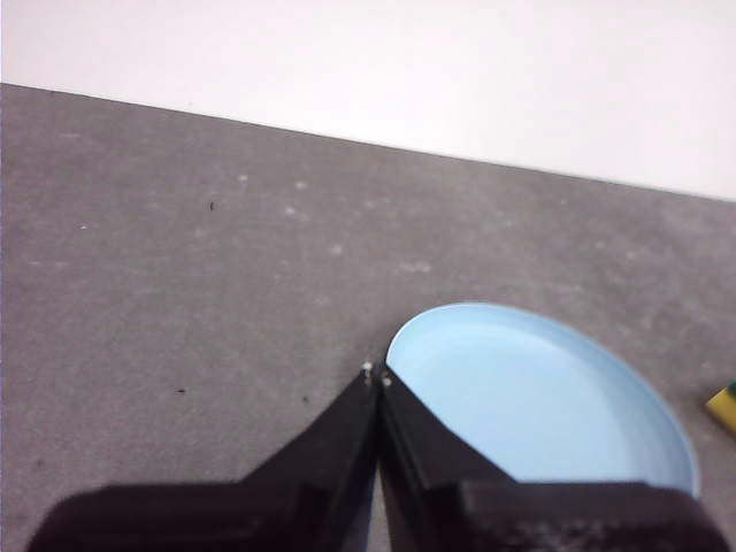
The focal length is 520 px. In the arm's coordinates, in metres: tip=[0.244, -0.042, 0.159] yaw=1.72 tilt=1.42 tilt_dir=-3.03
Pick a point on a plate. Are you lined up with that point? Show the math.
Plate: at (533, 393)
Where the gripper would land if lowered straight down: below the image
Error right in the image ~ 0.145 m
Error up in the image ~ 0.178 m
Image right, in the arm's axes = (cos(yaw), sin(yaw)) = (cos(1.72), sin(1.72)) = (-0.149, 0.989)
Image up, in the arm's axes = (-sin(yaw), cos(yaw)) = (-0.989, -0.149)
Move = error right * image right + error up * image up = 0.145 * (-0.149, 0.989) + 0.178 * (-0.989, -0.149) = (-0.198, 0.117) m
Target = tip + move = (0.244, -0.042) + (-0.198, 0.117) = (0.046, 0.075) m
Length of the move = sqrt((-0.198)**2 + 0.117**2) = 0.230 m
Lined up (within 0.02 m)? 0.230 >= 0.02, so no
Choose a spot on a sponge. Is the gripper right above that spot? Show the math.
Sponge: at (719, 408)
Where the gripper would land if lowered straight down: below the image
Error right in the image ~ 0.297 m
Error up in the image ~ 0.195 m
Image right, in the arm's axes = (cos(yaw), sin(yaw)) = (cos(1.72), sin(1.72)) = (-0.149, 0.989)
Image up, in the arm's axes = (-sin(yaw), cos(yaw)) = (-0.989, -0.149)
Move = error right * image right + error up * image up = 0.297 * (-0.149, 0.989) + 0.195 * (-0.989, -0.149) = (-0.237, 0.265) m
Target = tip + move = (0.244, -0.042) + (-0.237, 0.265) = (0.007, 0.223) m
Length of the move = sqrt((-0.237)**2 + 0.265**2) = 0.356 m
Lined up (within 0.02 m)? 0.356 >= 0.02, so no
